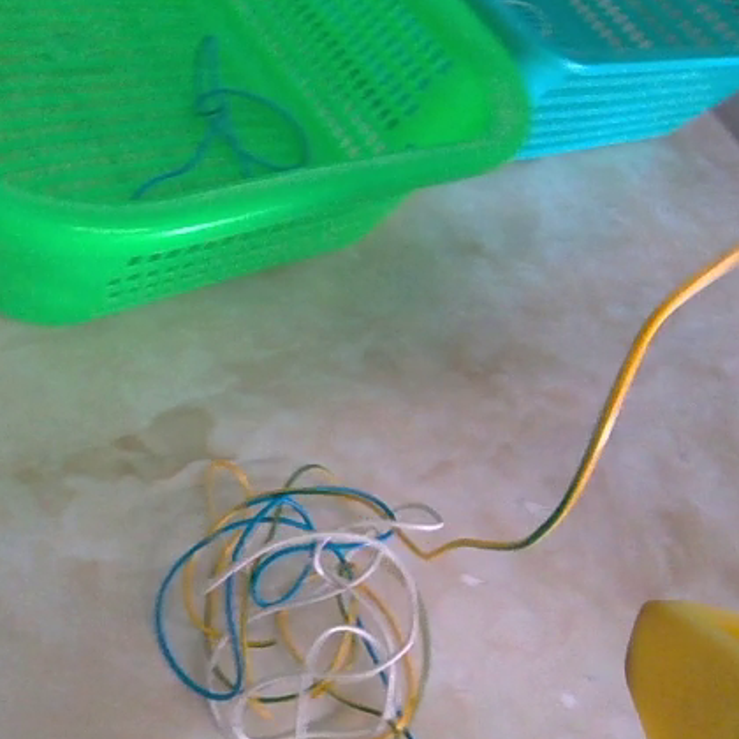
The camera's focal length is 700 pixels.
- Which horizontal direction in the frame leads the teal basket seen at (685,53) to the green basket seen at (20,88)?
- Left.
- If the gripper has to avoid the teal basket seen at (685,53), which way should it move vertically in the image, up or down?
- Down.
